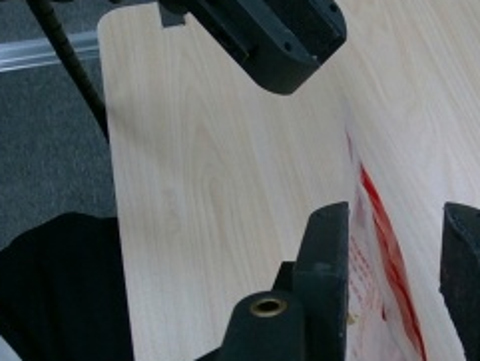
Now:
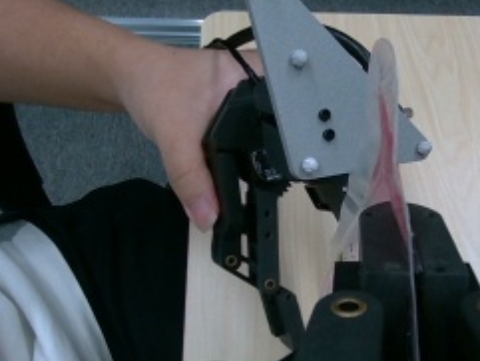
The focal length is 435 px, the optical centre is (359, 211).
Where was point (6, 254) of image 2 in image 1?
out of view
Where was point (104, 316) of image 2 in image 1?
out of view
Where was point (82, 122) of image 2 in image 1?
[15, 161]
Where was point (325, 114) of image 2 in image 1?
moved
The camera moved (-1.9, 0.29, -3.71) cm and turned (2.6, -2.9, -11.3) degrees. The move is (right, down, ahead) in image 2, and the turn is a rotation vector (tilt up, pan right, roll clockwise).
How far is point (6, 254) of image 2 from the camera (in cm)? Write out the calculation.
In image 1: out of view, so can't triangulate
Estimated depth ≈ 34.5 cm
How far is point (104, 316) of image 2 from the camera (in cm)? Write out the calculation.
In image 1: out of view, so can't triangulate
Estimated depth ≈ 37.0 cm
